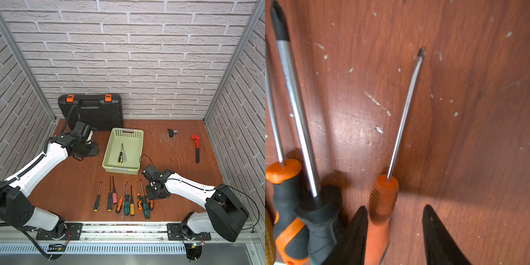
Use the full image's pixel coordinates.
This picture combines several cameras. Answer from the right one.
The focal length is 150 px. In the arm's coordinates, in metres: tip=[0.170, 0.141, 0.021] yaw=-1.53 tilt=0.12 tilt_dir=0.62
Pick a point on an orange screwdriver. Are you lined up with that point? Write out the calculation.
Orange screwdriver: pixel (383, 201)
Where the gripper would land: (400, 198)
Offset right in the image ≈ -0.010 m
Offset up in the image ≈ 0.011 m (measured in the arm's xy plane; from this camera angle, the point appears below the landing spot)
Image right, in the arm's axes = (cos(yaw), sin(yaw)) = (cos(-1.53), sin(-1.53)) = (0.041, -0.999)
Image up, in the arm's axes = (-sin(yaw), cos(yaw)) = (0.999, 0.041)
Move = offset right × image right + offset up × image up = -0.010 × (0.041, -0.999) + 0.011 × (0.999, 0.041) = (0.011, 0.010) m
Target = tip + move = (0.170, 0.141) + (0.011, 0.010) = (0.181, 0.151) m
Length of the move = √(0.011² + 0.010²) = 0.015 m
Lined up (within 0.02 m)? 0.015 < 0.02, so yes
